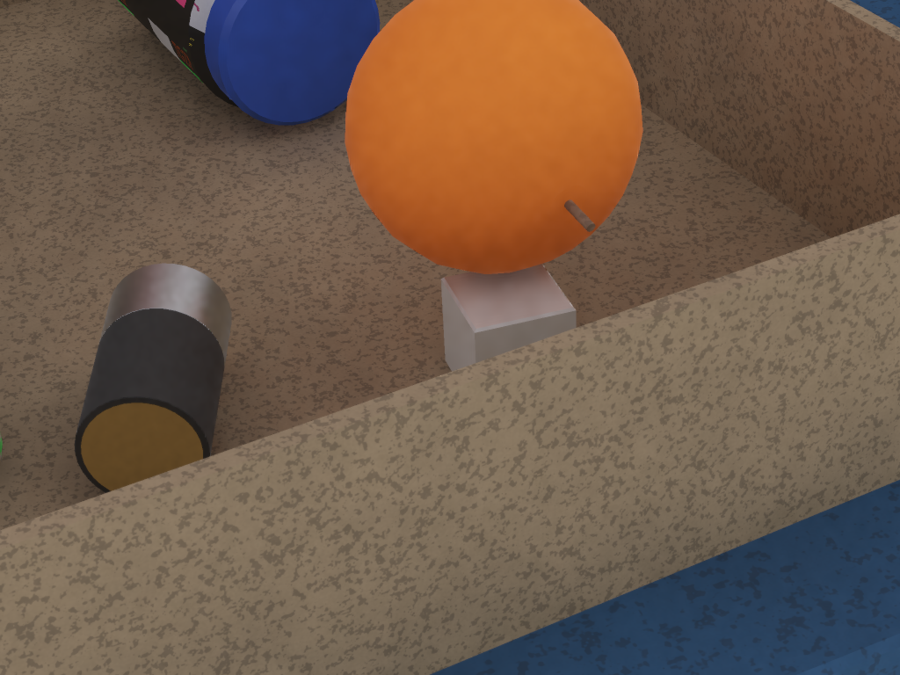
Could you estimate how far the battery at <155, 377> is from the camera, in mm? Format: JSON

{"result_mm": 488}

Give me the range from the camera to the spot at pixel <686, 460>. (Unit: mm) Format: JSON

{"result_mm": 457}

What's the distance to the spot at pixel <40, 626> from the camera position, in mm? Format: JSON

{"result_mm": 388}

